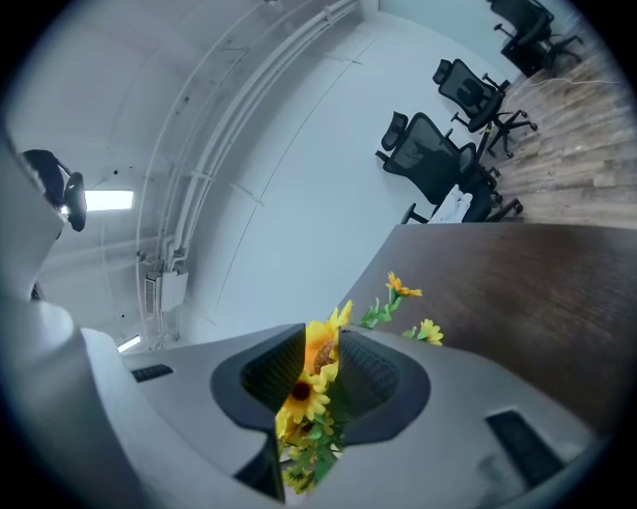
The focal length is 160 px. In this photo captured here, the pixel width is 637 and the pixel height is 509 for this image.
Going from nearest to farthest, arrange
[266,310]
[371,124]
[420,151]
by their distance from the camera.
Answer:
[420,151], [371,124], [266,310]

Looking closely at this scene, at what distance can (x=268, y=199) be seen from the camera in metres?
1.87

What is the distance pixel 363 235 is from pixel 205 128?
2.82 metres

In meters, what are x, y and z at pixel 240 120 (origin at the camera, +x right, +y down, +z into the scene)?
(-0.928, -1.554, 1.362)

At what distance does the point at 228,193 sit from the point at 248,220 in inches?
20.92

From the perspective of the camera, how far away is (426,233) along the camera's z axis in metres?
0.36

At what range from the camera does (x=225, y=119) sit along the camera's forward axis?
1.20 metres

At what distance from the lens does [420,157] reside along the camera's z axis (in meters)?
0.92

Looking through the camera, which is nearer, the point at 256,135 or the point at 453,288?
the point at 453,288

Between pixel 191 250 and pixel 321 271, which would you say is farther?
pixel 191 250

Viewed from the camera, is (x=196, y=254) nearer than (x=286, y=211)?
No

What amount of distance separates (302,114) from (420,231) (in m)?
2.09

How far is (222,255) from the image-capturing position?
221.0cm

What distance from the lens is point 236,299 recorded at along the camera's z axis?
2327 mm

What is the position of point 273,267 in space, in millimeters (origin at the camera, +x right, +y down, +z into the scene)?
(-602, 182, 2048)

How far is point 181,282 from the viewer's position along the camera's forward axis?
2179 millimetres

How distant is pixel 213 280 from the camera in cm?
236.8

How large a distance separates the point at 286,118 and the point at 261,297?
247.3 cm

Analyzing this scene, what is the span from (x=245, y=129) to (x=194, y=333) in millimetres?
4252

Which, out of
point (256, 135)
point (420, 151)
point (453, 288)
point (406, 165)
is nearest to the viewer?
point (453, 288)

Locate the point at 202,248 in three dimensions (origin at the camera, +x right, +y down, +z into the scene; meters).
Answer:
(-1.937, -0.086, 2.284)

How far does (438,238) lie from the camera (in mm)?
301

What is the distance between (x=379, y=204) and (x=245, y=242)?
178.8 centimetres
